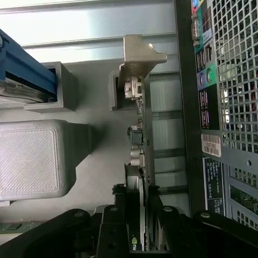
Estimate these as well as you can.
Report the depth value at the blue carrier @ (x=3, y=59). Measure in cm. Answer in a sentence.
Along the camera's viewing axis, the blue carrier @ (x=3, y=59) is 9.1 centimeters out.
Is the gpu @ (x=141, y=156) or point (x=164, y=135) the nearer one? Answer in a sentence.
Comparing how far the gpu @ (x=141, y=156) and point (x=164, y=135) are from the camera, the nearer is the gpu @ (x=141, y=156).
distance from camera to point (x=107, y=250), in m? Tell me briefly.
Point (x=107, y=250) has a depth from the camera of 0.071 meters.
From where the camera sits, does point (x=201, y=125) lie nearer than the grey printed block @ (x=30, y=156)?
No.
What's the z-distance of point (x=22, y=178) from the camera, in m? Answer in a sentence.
From where the picture was taken, point (x=22, y=178) is about 0.073 meters away.
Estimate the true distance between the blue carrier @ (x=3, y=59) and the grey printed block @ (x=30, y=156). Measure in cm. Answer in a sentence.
The grey printed block @ (x=30, y=156) lies at a distance from the blue carrier @ (x=3, y=59) of about 5.0 centimeters.
